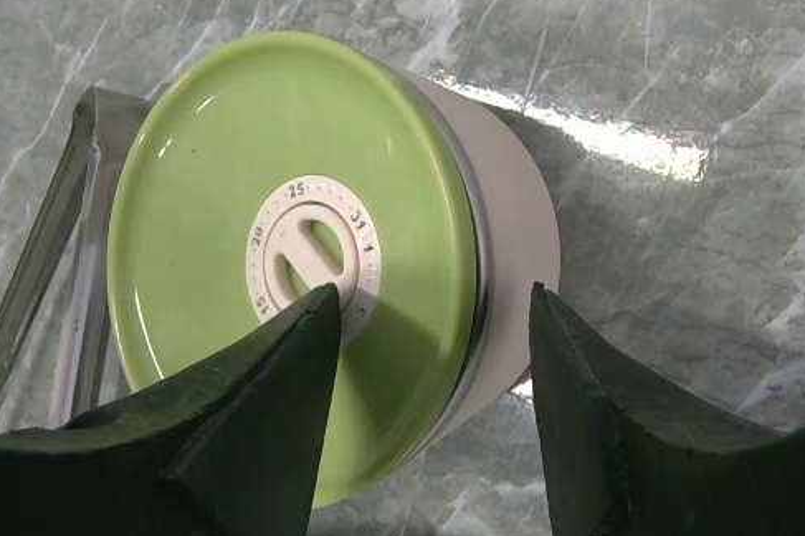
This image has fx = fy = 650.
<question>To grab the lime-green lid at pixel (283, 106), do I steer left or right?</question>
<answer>Left.</answer>
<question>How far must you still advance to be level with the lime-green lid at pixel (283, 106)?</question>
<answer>Around 0.041 m.</answer>
